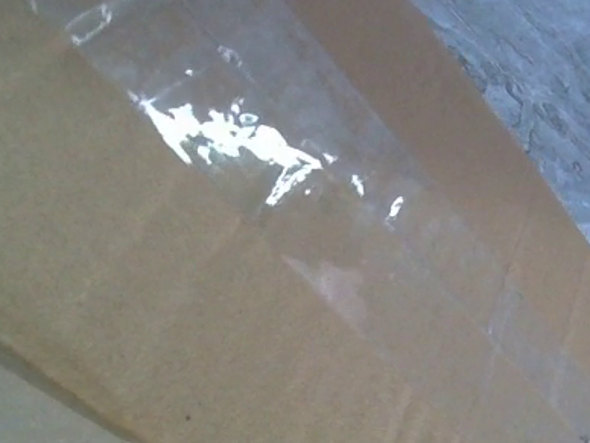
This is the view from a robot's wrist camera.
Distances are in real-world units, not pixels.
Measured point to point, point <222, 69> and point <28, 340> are 0.059 metres apart.
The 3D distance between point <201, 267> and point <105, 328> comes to 0.019 metres.
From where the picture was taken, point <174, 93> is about 0.109 metres away.
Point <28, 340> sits 0.087 metres from the camera.
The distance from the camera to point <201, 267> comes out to 0.104 metres.
